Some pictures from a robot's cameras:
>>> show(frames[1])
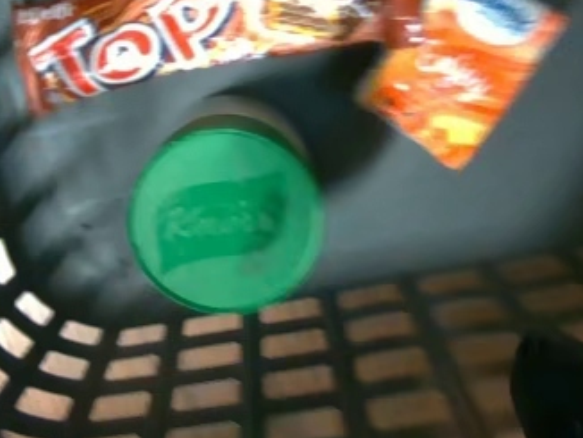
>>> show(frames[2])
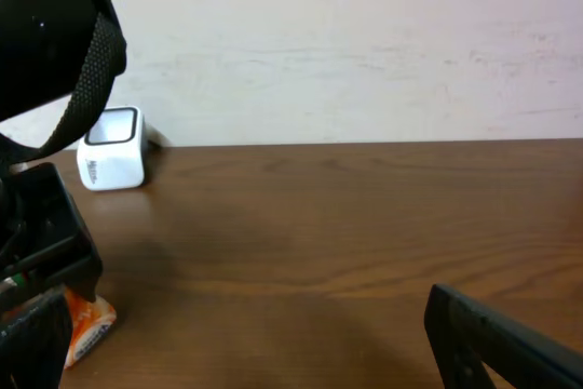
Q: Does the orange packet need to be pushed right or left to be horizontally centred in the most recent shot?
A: right
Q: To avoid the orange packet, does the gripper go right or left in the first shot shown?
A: left
